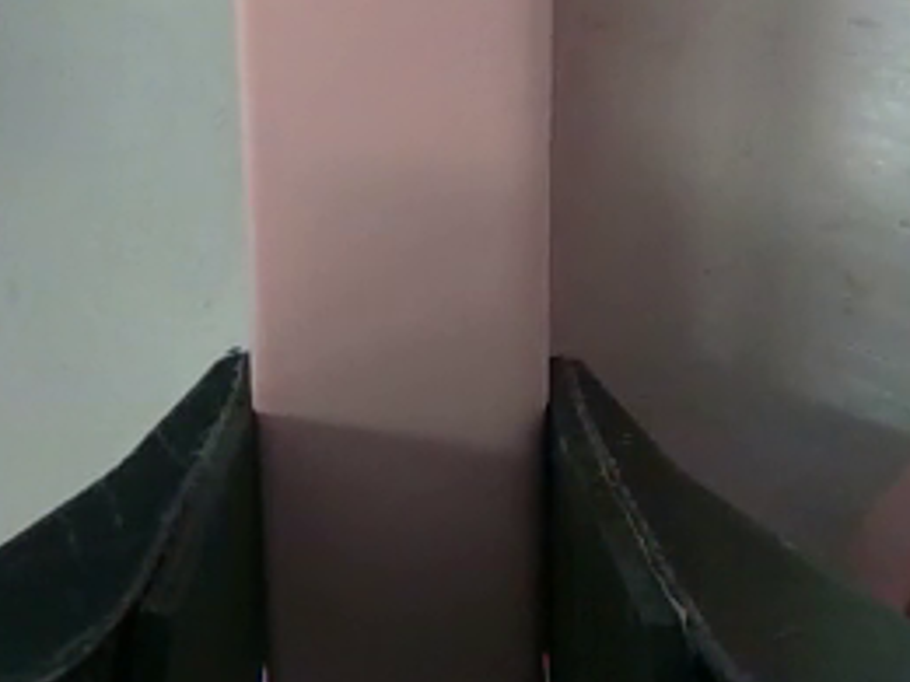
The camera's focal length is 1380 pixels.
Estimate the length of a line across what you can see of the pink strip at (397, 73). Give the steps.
Physical span ≈ 2.6 cm
Opposite edges: (243, 73), (547, 73)
Apparent span = 547 - 243 = 304 px
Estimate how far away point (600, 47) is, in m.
0.150
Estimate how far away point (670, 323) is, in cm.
15.0
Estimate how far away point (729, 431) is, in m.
0.148
